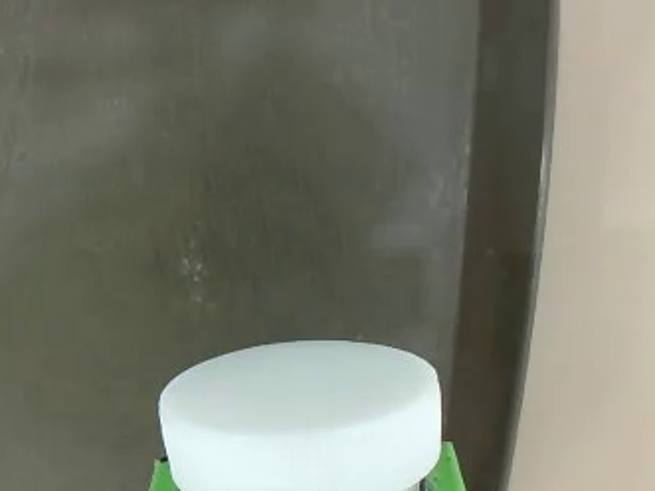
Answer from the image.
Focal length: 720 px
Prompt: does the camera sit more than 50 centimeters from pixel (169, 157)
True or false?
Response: False

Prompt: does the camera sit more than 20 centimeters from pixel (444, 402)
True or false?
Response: True

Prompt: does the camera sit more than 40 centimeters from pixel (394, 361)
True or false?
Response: False

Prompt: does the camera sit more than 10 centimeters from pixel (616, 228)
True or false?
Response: True

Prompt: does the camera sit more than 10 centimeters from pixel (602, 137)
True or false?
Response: True

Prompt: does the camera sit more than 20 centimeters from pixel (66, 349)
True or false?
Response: True

